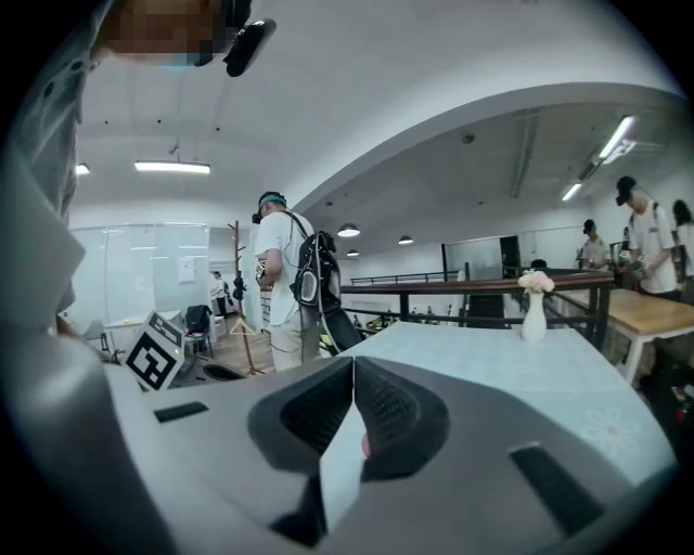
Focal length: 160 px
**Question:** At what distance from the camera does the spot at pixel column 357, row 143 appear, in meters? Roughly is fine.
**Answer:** 1.3 metres

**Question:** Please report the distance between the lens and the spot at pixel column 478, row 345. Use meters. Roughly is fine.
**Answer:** 0.5 metres

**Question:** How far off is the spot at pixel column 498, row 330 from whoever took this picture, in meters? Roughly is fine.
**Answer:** 0.6 metres

